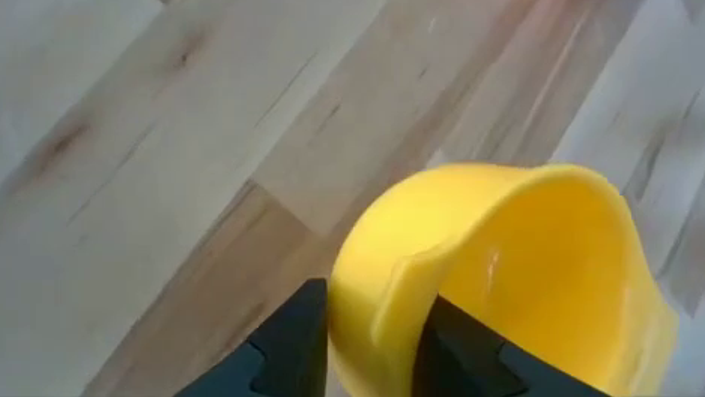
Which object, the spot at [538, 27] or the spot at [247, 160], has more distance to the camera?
The spot at [538, 27]
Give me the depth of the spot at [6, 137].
104 mm
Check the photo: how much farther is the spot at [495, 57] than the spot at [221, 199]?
48 mm
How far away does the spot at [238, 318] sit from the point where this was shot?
133 mm
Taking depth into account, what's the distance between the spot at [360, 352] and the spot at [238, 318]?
55 mm
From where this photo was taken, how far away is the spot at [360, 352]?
89 mm
